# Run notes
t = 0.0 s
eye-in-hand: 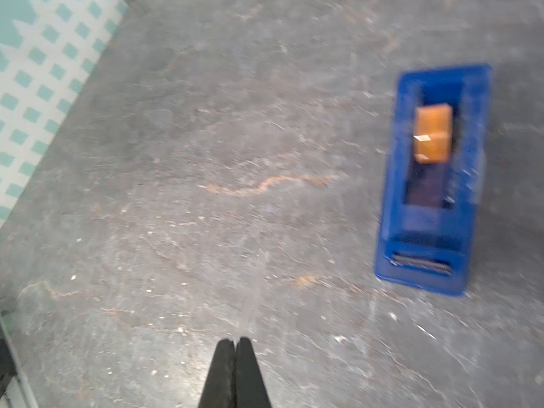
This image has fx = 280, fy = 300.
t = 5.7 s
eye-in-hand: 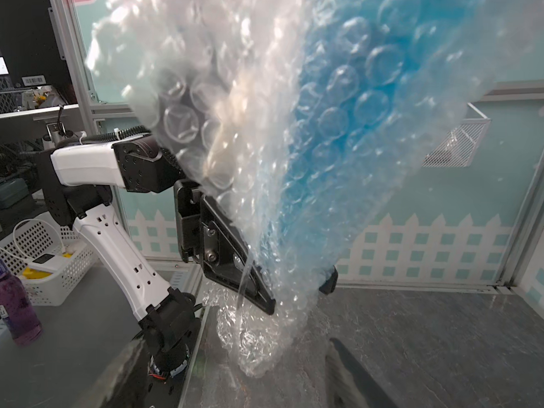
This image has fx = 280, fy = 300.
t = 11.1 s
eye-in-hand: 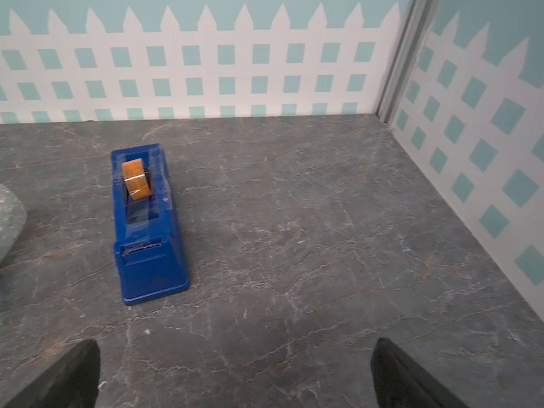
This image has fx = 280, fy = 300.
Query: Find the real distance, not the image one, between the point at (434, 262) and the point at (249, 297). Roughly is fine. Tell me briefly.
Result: That's roughly 8 in.
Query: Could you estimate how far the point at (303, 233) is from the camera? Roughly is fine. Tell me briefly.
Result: About 13 in from the camera.
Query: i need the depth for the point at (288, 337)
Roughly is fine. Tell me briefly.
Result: Around 9 in.
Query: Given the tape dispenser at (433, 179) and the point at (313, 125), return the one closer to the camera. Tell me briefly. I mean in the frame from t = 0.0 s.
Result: The tape dispenser at (433, 179) is in front.
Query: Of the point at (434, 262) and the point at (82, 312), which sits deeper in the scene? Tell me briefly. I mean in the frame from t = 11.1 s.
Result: The point at (434, 262) is more distant.
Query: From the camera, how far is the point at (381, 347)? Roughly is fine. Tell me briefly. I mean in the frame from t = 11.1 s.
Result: 4 in from the camera.
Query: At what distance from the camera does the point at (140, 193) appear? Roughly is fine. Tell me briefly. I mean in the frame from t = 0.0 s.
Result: I'd say 16 in.
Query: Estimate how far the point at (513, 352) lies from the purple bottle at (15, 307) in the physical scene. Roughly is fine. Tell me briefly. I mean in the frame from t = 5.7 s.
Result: 39 in
